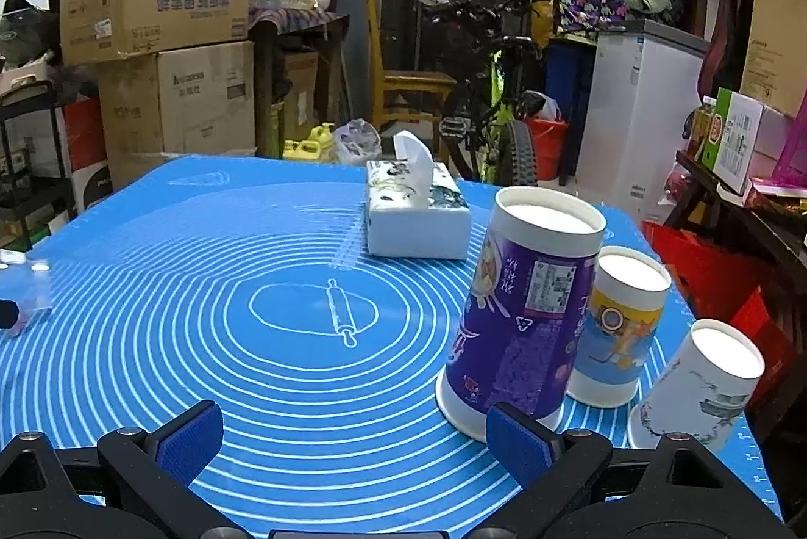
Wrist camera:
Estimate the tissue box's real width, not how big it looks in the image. 86mm
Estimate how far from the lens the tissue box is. 373mm
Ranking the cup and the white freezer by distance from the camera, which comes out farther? the white freezer
